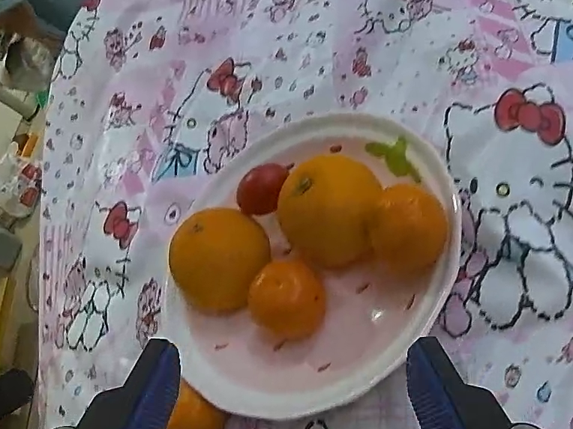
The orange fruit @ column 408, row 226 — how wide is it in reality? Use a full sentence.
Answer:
The real-world width of the orange fruit @ column 408, row 226 is close to 3.9 cm.
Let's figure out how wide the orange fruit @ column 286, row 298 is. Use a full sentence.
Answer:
For the orange fruit @ column 286, row 298, the width is 4.3 cm.
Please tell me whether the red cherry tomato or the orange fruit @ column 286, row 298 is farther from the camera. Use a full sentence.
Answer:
Ranking the red cherry tomato and the orange fruit @ column 286, row 298 by depth, the farther comes out as the red cherry tomato.
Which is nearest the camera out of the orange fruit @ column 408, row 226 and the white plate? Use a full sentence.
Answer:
Of the two, the orange fruit @ column 408, row 226 and the white plate, the one nearest the camera is the orange fruit.
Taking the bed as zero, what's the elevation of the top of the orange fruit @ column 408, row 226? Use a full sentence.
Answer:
Measured up from the bed, the highest point of the orange fruit @ column 408, row 226 is at 3.0 cm.
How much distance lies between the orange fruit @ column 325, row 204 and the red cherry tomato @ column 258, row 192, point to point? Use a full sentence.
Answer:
In the real scene, the orange fruit @ column 325, row 204 and the red cherry tomato @ column 258, row 192 are separated by 5.9 cm, point to point.
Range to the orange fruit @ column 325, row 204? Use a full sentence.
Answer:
The estimated depth of the orange fruit @ column 325, row 204 from the camera is 23.9 cm.
